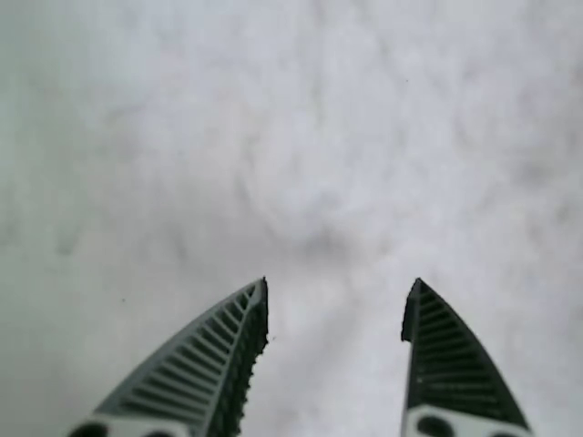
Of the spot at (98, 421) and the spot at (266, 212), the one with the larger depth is the spot at (266, 212).
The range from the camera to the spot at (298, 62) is 12 cm.
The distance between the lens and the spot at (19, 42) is 12 cm.
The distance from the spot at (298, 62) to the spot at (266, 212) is 5 cm.
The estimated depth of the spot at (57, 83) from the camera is 13 cm.
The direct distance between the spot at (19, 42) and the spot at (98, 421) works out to 11 cm.
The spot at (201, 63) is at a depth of 12 cm.
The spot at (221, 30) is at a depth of 12 cm.
